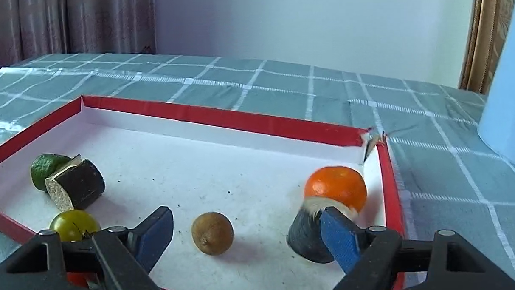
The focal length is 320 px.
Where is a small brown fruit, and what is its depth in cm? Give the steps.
Pixel: (212, 232)
Opposite edges: (192, 238), (233, 230)
Size in pixels = √((233 − 192)² + (238 − 230)²) = 42 px
Actual size ≈ 2.5 cm
Depth = focal length × actual size / size in pixels = 320 × 2.5 / 42 = 19.0 cm
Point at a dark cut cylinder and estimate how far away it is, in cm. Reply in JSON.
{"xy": [306, 236], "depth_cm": 17.6}
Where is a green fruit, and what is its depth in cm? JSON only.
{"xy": [45, 168], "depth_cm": 21.3}
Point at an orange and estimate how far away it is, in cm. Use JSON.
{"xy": [336, 189], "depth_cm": 20.3}
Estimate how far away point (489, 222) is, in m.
0.206
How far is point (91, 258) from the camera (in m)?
0.081
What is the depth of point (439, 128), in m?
0.370
